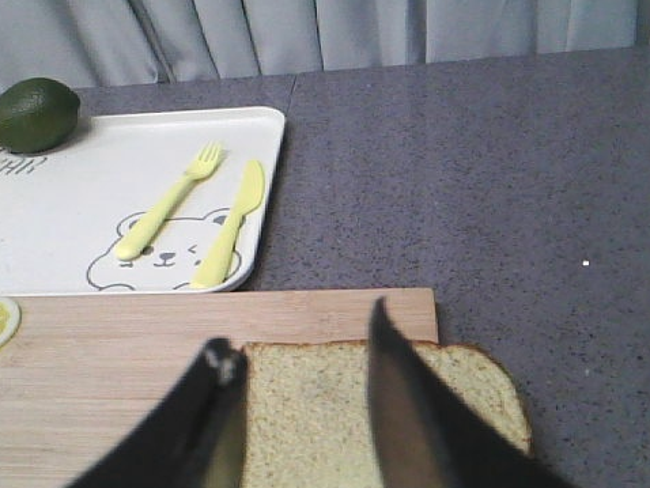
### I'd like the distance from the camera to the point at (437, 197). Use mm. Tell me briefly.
About 520 millimetres.

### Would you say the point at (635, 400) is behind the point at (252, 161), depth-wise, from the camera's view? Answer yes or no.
no

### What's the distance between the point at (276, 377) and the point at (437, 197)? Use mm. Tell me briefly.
approx 222 millimetres

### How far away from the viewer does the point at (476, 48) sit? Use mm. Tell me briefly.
Somewhere near 699 millimetres.

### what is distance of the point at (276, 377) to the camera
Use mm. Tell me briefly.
Approximately 362 millimetres.

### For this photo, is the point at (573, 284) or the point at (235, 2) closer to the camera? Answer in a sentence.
The nearer one is the point at (573, 284).

